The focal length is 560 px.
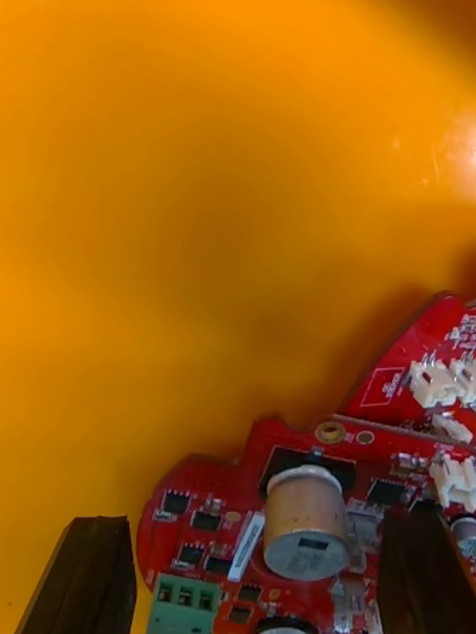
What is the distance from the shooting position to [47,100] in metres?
0.09

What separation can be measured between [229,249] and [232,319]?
15 mm

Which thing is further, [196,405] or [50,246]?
[196,405]

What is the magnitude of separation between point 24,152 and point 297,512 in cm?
8.0

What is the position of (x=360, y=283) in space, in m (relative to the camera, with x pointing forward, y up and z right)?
(0.117, 0.007, 0.026)

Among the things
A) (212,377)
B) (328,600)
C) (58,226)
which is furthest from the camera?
(328,600)

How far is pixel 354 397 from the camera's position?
0.11m

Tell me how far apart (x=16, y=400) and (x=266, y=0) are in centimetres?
8.7

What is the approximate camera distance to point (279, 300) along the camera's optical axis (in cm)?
11.5

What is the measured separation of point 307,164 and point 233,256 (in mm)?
22

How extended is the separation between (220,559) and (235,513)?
16mm

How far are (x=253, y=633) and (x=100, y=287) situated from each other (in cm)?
10.1

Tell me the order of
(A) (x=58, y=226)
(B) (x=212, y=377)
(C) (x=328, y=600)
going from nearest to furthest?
(A) (x=58, y=226) → (B) (x=212, y=377) → (C) (x=328, y=600)

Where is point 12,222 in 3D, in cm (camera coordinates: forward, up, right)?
(9.6, 1.6, -3.9)

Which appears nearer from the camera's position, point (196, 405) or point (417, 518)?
point (417, 518)

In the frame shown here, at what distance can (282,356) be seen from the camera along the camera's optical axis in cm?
12.2

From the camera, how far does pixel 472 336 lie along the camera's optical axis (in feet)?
0.37

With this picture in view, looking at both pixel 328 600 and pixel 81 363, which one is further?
pixel 328 600

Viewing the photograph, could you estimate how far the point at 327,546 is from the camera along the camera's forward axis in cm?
10.7

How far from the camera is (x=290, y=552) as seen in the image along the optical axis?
108mm

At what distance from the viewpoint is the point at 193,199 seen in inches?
3.97

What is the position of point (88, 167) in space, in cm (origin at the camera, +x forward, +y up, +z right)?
(9.4, 2.6, -2.5)

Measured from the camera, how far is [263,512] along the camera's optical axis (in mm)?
124
